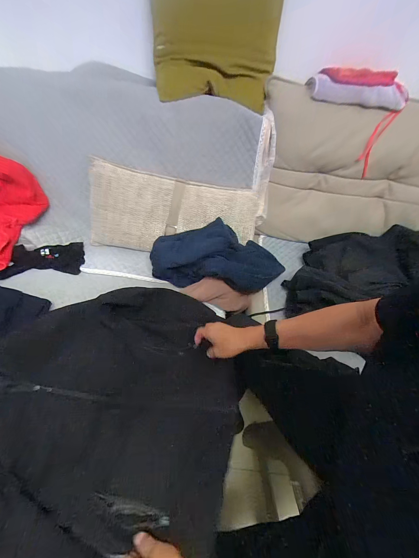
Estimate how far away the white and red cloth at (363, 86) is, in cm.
80.3
